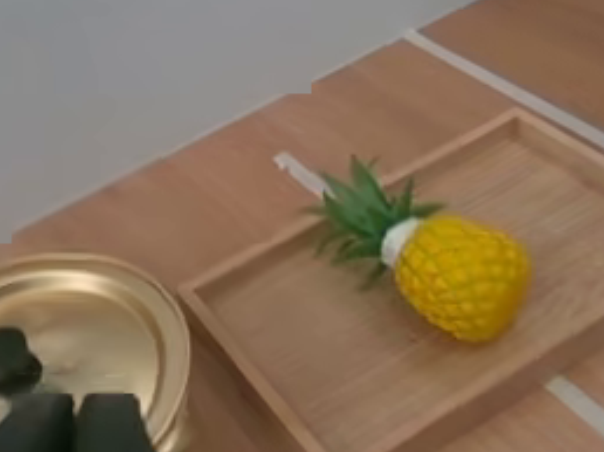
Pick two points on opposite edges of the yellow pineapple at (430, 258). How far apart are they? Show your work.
Actual size ≈ 11.5 cm
Edges: (324, 200), (517, 306)
Apparent size = √((517 − 324)² + (306 − 200)²) = 220 px
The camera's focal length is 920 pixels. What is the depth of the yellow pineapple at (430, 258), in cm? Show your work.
Distance = focal length × actual size ÷ apparent size = 920 × 11.5 ÷ 220 = 48.1 cm
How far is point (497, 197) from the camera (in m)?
0.556
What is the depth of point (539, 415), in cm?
44.6
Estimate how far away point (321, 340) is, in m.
0.499
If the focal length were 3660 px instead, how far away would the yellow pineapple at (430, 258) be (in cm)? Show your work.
Distance = focal length × actual size ÷ apparent size = 3660 × 11.5 ÷ 220 = 191.3 cm
